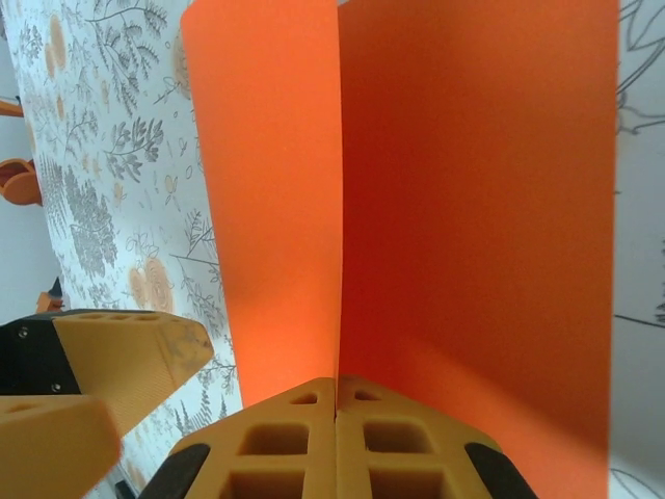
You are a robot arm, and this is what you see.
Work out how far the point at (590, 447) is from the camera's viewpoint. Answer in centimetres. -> 8.3 cm
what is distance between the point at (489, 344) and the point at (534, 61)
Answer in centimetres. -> 6.0 cm
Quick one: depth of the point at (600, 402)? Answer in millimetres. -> 80 mm
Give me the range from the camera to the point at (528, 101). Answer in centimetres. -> 7.8 cm
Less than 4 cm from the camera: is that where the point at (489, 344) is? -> nope
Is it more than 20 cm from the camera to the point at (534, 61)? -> nope
